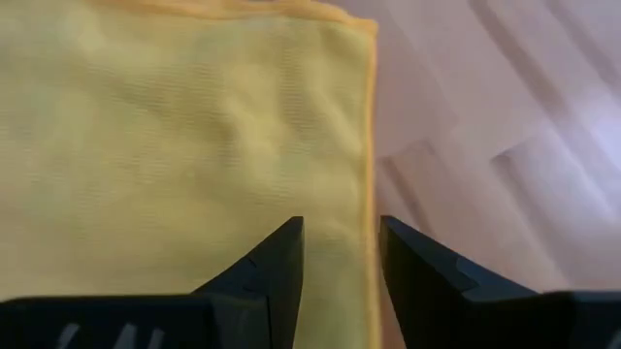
end-effector offset to the cloth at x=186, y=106	Left: 6.3 cm; up: 3.7 cm; forward: 3.4 cm.
